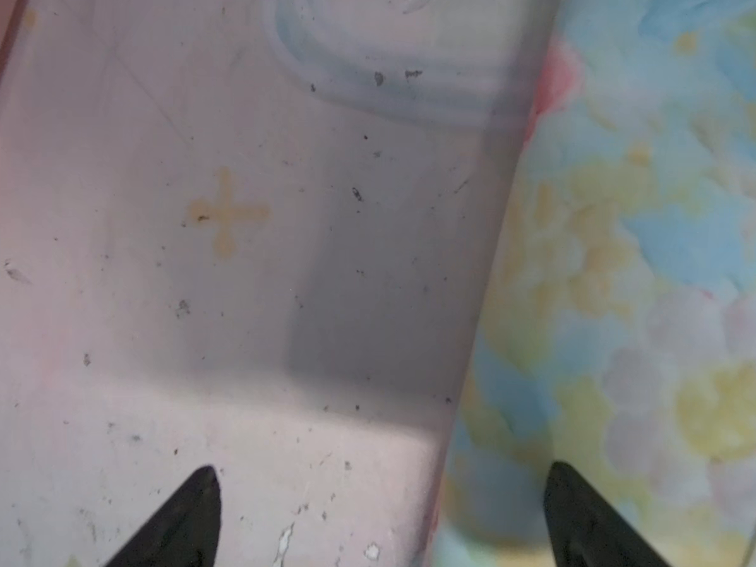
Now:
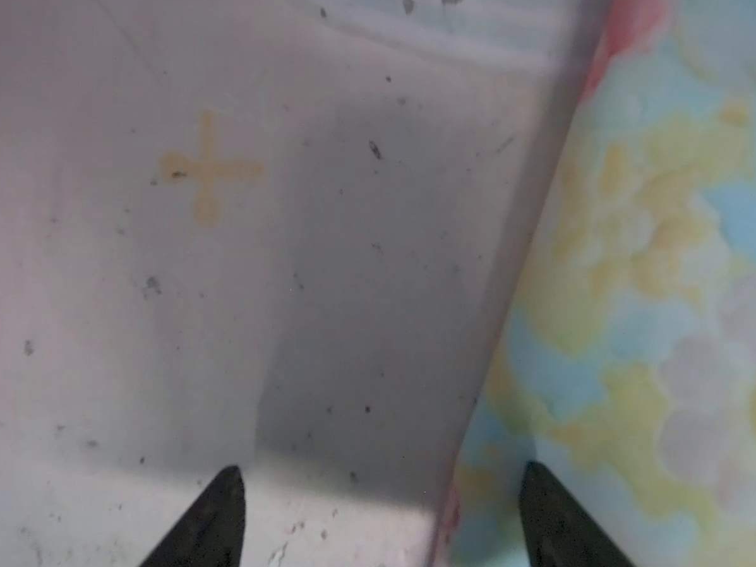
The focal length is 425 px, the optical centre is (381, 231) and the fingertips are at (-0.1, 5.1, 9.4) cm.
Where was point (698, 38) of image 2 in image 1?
[603, 98]
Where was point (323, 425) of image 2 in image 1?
[321, 421]
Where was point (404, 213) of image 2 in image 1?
[382, 244]
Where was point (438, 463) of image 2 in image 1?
[419, 453]
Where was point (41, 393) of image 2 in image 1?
[96, 396]
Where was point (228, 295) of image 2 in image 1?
[243, 314]
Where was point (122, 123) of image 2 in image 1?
[159, 178]
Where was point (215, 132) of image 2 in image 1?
[231, 183]
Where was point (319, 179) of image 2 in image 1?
[313, 218]
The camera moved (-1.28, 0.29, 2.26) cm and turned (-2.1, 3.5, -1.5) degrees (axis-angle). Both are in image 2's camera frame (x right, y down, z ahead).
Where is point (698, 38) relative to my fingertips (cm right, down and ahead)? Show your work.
Match in image 1: (603, 98)
Lens distortion: small
Without the rotation = (603, 98) rotated by (2.1, -3.5, 1.5) degrees = (577, 90)
Disparity in x = 577 − 698 = -121 px
Pixels from centre = 577 − 381 = 196 px
Depth = (focal length × move right − pixels from centre × move ahead) ÷ disparity = (425 × (-1.28) − 196 × 2.26) ÷ (-121) = (-544 − 442.96) ÷ (-121) = -986.96 ÷ (-121) = 8.2 cm
Right of the camera ≈ 6.1 cm
Down from the camera ≈ -3.5 cm
From the fingertips = (right, down, depth) − fingertips = (6.1, -3.5, 8.2) − (-0.1, 5.1, 9.4) = (6.2, -8.6, -1.2) cm
Would closing now pinch that exact spot? no
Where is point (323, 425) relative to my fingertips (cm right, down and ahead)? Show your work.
Match in image 1: (321, 421)
Lens distortion: small
Without the rotation = (321, 421) rotated by (2.1, -3.5, 1.5) degrees = (291, 403)
Disparity in x = 291 − 323 = -32 px
Pixels from centre = 291 − 381 = -90 px
Depth = (focal length × move right − pixels from centre × move ahead) ÷ disparity = (425 × (-1.28) − (-90) × 2.26) ÷ (-32) = (-544 − (-203.4)) ÷ (-32) = -340.6 ÷ (-32) = 10.6 cm
Right of the camera ≈ -1.5 cm
Down from the camera ≈ 4.5 cm
From the fingertips = (right, down, depth) − fingertips = (-1.5, 4.5, 10.6) − (-0.1, 5.1, 9.4) = (-1.4, -0.6, 1.2) cm
Would closing now pinch that exact spot? maybe
